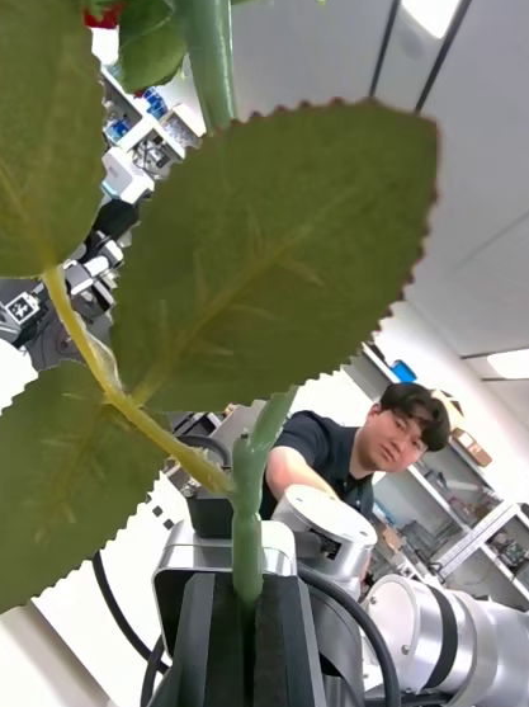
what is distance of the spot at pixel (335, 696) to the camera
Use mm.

190 mm.

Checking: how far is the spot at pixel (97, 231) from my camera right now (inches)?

81.2 in.

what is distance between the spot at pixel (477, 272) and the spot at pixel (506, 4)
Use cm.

233.4 cm.

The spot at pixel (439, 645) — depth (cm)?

32.5 cm.

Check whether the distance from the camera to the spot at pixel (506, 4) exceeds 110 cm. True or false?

True.

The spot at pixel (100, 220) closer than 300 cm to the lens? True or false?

True.

